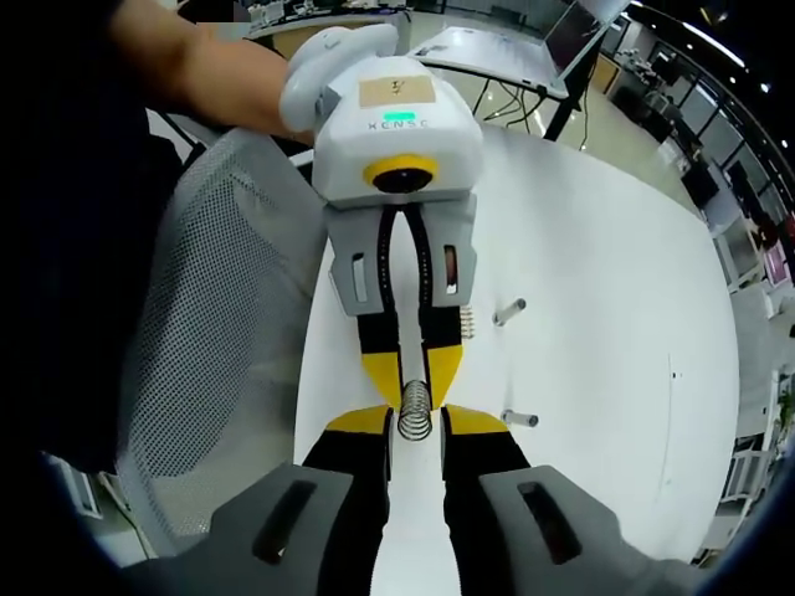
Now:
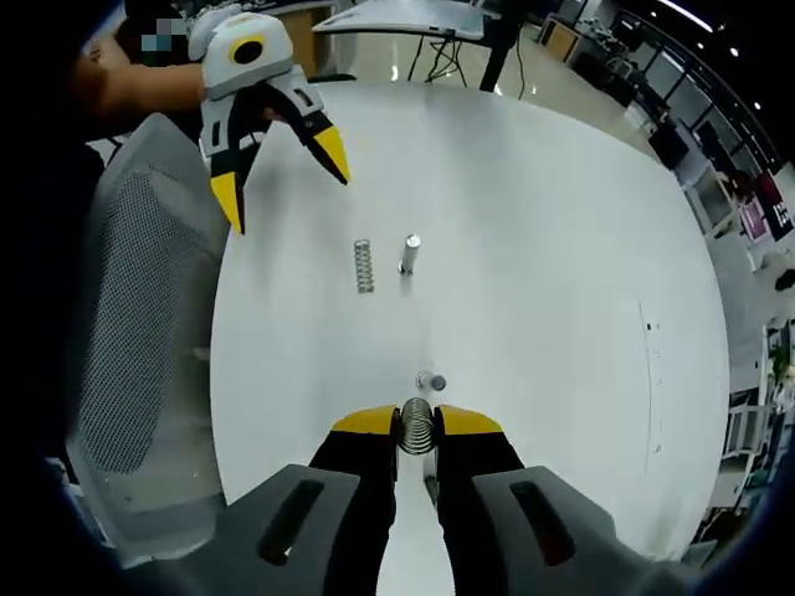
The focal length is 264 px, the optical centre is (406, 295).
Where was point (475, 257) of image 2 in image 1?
[551, 312]
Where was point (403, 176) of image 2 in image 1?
[492, 229]
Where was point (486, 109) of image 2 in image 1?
[555, 160]
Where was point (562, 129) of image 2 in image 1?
[616, 183]
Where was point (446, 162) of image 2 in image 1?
[527, 217]
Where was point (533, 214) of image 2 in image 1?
[595, 272]
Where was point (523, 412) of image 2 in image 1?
[576, 444]
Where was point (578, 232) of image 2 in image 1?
[627, 290]
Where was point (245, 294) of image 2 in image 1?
[344, 330]
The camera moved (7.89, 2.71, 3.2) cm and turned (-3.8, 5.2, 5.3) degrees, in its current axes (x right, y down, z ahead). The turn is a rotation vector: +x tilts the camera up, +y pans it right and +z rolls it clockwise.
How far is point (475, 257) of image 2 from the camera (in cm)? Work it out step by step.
In image 1: (551, 312)
Lens distortion: too large to triangulate
Depth ~ 27.5 cm
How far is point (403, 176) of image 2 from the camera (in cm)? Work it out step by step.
In image 1: (492, 229)
Lens distortion: too large to triangulate
Depth ~ 30.0 cm
